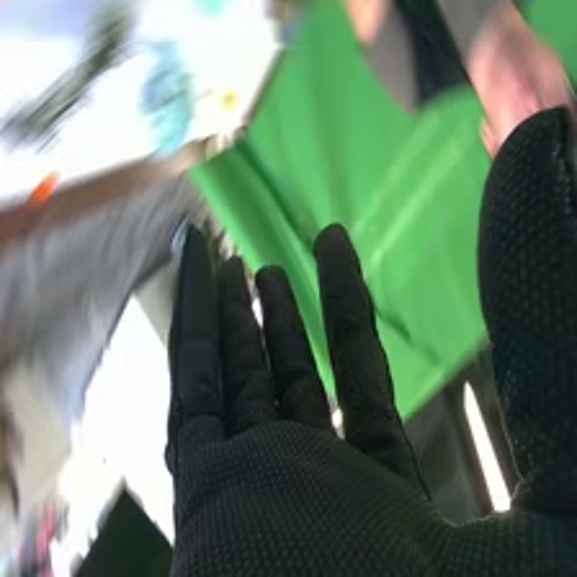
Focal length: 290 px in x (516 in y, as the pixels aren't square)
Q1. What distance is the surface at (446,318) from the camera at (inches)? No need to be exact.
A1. Close to 55 inches.

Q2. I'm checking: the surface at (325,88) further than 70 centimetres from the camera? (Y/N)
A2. Y

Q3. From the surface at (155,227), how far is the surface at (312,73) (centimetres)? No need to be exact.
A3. Somewhere around 187 centimetres.

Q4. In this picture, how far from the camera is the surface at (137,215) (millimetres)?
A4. Estimated at 2195 millimetres.

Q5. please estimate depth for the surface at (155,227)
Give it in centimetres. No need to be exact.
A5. Looks like 262 centimetres.

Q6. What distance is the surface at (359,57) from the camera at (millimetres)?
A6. Close to 1264 millimetres.

